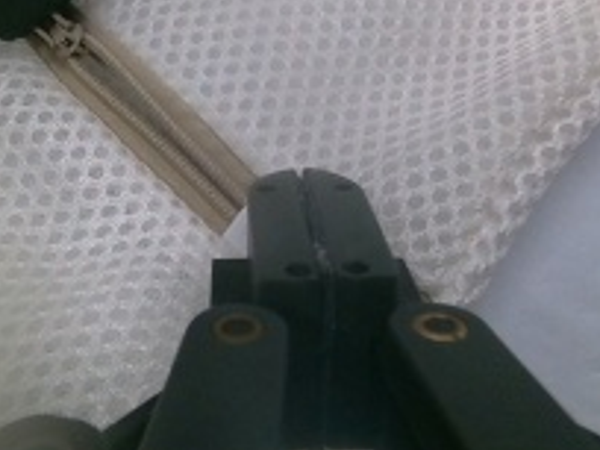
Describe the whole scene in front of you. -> My dark gripper jaws are closed together, pointing at a white mesh fabric item with a beige zipper running diagonally across the upper left. A plain, pale bluish-grey surface shows on the right, and something dark sits in the top left corner by the end of the zipper.
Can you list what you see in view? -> I see white mesh fabric, a beige zipper, a dark object in the corner, a pale surface and my own dark gripper.
Depth-wise, which is further back, pixel (460, 360) or the point seen at (151, 136)? -> My answer is the point seen at (151, 136).
Distance of pixel (119, 280) from the lens, in inches? -> The camera is 3.7 inches from pixel (119, 280).
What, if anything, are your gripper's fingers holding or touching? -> Possibly a bit of white material at the tips
